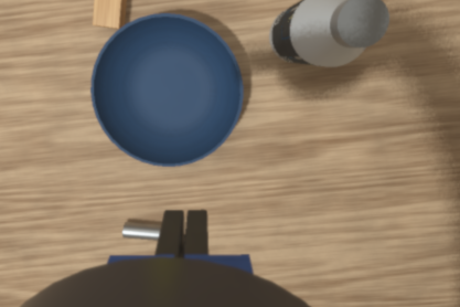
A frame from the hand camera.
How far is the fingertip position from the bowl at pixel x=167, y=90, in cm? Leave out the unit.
25

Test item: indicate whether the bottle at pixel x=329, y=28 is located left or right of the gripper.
right

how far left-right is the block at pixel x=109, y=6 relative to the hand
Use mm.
84 left

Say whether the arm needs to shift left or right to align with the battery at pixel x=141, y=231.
left

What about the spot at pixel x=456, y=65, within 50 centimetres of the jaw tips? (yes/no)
Yes.

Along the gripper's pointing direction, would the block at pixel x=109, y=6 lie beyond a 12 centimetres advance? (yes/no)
Yes.

